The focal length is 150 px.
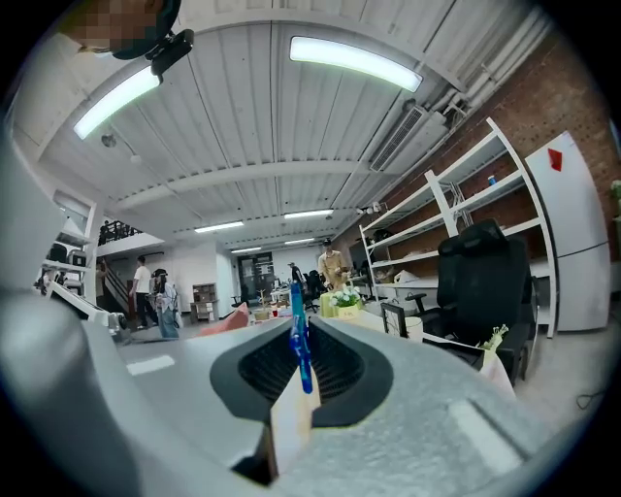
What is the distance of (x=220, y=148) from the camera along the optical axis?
5.356ft

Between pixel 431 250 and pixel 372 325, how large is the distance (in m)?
2.465

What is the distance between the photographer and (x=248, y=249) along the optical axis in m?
4.927

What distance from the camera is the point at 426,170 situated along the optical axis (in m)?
1.942

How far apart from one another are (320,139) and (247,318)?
248.7 centimetres

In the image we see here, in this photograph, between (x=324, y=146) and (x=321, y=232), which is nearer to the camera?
(x=324, y=146)

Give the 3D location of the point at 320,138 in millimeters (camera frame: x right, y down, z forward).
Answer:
(184, -1564, 1841)

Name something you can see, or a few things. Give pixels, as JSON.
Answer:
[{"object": "star stick", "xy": [296, 331]}]

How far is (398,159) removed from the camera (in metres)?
1.958

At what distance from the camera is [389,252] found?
3.273 m

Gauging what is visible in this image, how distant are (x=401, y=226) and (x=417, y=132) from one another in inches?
73.95

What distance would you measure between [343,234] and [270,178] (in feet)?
12.800

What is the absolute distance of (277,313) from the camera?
5.519ft

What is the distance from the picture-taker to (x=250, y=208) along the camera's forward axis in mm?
3398

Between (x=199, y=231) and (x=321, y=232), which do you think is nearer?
(x=199, y=231)

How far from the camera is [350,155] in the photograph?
2258 mm

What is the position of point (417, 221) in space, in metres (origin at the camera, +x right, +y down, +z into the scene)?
(2.087, -0.458, 2.384)

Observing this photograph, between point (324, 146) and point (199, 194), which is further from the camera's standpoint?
point (199, 194)
